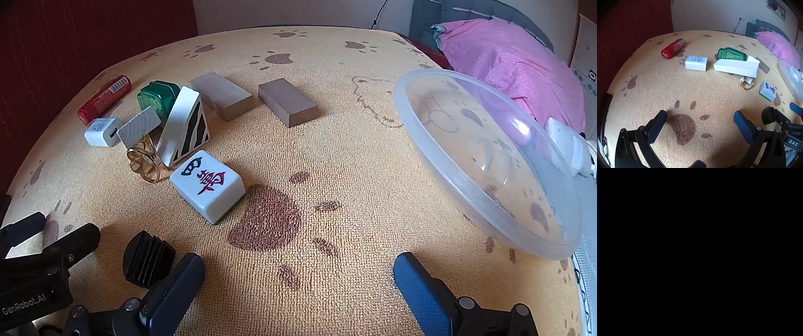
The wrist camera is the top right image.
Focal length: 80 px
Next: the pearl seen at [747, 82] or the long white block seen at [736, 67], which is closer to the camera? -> The long white block.
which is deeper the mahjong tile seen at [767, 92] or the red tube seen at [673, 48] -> The red tube.
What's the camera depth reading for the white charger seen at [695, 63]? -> Approx. 151 millimetres.
